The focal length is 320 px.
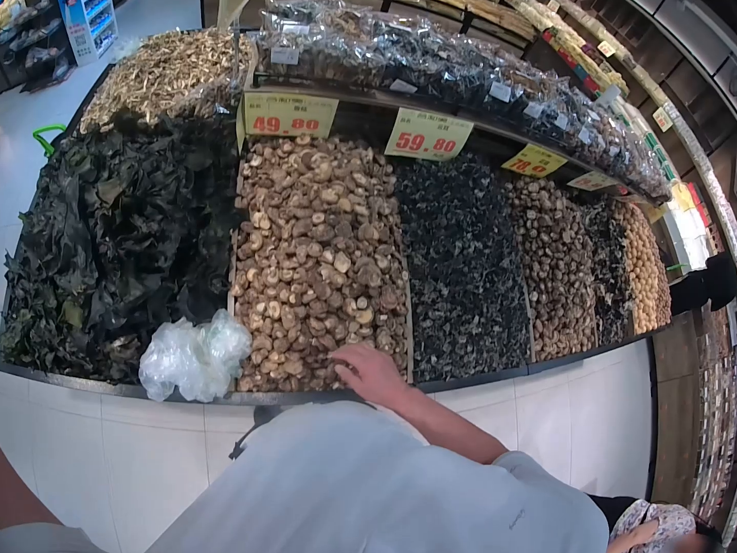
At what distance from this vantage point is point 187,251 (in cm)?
61.5

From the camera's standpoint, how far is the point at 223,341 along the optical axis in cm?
53.8

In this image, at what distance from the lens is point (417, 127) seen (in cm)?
72.8

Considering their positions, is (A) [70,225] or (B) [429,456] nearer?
(B) [429,456]

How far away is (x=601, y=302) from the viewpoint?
1.014 meters

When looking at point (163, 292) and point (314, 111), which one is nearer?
point (163, 292)

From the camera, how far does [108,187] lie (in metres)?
0.417

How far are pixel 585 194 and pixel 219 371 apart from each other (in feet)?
5.199

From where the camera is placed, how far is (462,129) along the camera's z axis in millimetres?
740

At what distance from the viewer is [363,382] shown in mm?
523

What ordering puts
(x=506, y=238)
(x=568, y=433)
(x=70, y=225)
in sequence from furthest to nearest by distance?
(x=568, y=433)
(x=506, y=238)
(x=70, y=225)

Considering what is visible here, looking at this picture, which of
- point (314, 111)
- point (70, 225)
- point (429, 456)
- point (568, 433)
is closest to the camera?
point (429, 456)

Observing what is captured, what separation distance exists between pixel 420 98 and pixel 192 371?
764mm

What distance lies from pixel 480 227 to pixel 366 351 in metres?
0.423

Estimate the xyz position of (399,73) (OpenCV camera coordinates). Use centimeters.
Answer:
(8.5, -46.3, 61.4)

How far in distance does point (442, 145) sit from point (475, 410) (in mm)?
1517

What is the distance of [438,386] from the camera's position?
0.745 metres

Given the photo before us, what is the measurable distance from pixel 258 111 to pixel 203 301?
17.83 inches

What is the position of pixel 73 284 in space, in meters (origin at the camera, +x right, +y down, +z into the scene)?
(-0.557, 0.013, 0.405)

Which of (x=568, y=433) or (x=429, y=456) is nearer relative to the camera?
(x=429, y=456)

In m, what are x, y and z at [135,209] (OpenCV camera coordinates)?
(-0.460, -0.138, 0.495)

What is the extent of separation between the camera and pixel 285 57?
1.650 feet

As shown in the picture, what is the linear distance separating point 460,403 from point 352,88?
163.0 cm
